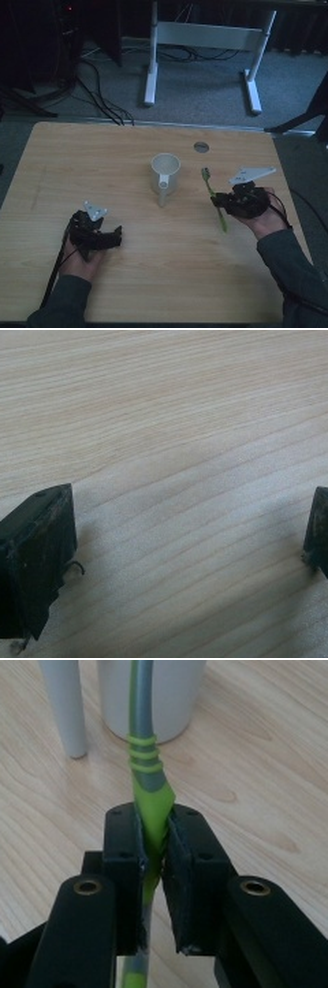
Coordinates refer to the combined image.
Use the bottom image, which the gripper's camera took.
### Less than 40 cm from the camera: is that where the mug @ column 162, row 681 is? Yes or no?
yes

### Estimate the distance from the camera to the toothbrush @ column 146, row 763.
9.4 cm

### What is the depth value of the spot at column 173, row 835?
9.3 cm

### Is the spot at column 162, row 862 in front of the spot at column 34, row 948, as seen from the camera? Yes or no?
no

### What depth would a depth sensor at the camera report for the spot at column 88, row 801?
23.8 cm

